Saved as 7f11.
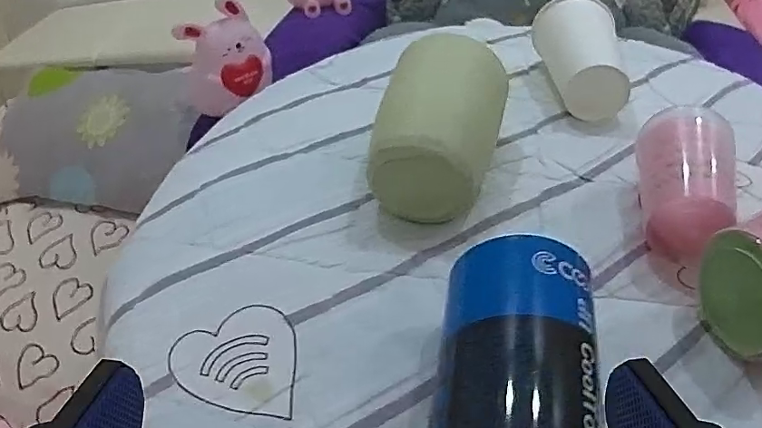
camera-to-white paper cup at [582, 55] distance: 372 mm.
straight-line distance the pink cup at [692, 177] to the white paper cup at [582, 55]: 145 mm.
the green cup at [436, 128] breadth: 71 mm.
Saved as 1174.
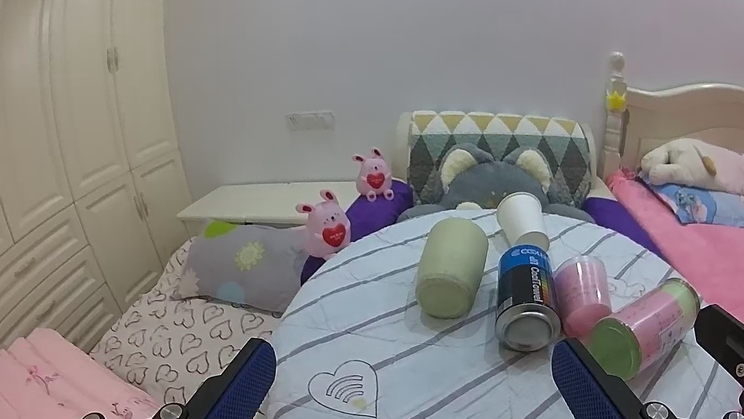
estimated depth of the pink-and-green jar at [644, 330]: 232 mm.
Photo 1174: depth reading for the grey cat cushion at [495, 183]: 997 mm.
